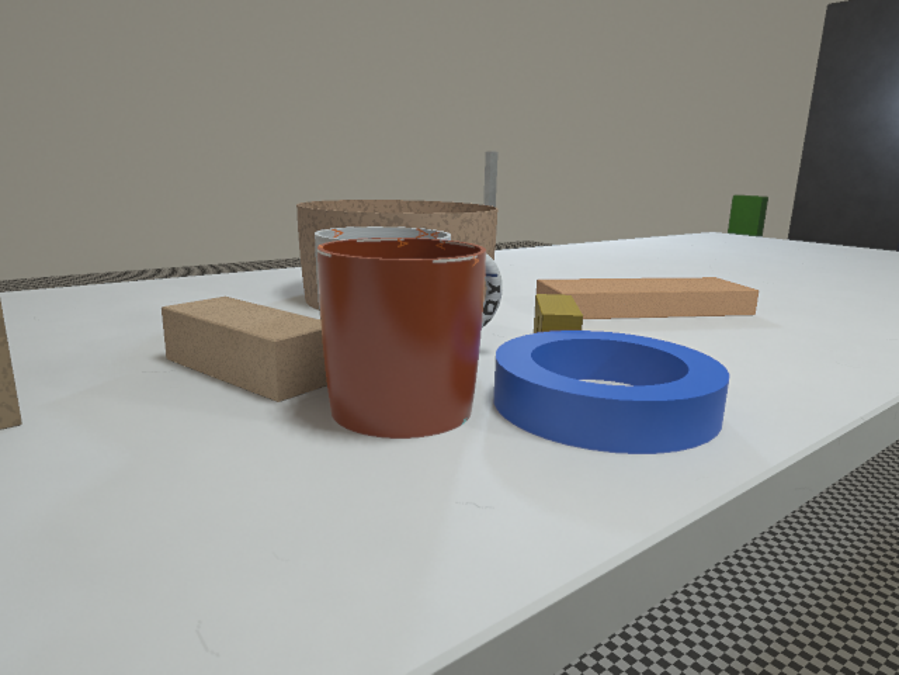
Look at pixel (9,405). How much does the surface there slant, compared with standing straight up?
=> 0 degrees
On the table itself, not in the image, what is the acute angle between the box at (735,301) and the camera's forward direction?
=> 79 degrees
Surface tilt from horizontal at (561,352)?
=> 90 degrees
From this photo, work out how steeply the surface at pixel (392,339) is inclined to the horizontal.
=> 88 degrees
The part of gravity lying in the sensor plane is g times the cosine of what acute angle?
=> 16 degrees
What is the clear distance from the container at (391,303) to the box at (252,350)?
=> 0.6 inches
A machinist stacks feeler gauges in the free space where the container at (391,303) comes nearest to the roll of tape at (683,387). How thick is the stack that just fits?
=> 0.4 inches
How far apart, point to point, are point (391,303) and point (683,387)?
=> 5.2 inches
